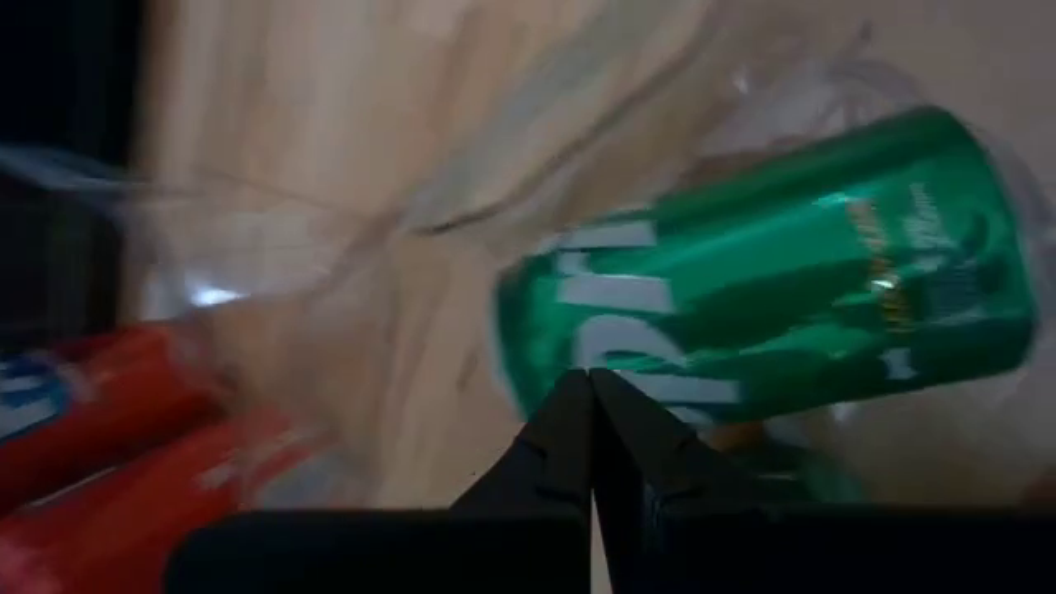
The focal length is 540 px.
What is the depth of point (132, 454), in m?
0.197
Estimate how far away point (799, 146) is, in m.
0.166
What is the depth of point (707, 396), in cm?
12.1
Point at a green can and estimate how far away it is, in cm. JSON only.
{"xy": [809, 286], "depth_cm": 10.7}
